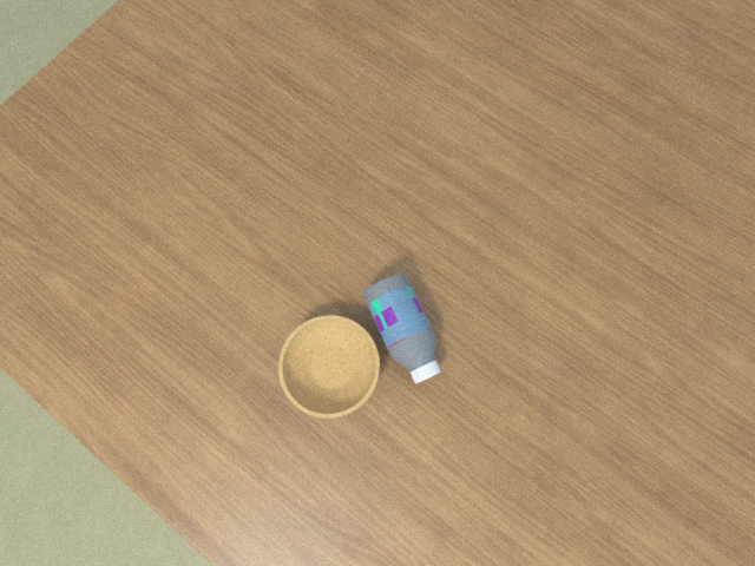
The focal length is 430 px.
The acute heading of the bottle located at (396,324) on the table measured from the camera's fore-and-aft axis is 25 deg.
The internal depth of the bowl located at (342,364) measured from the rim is 3cm.
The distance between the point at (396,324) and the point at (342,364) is 8cm.
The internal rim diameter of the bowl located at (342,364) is 10cm.
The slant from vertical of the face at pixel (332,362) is 90 deg.
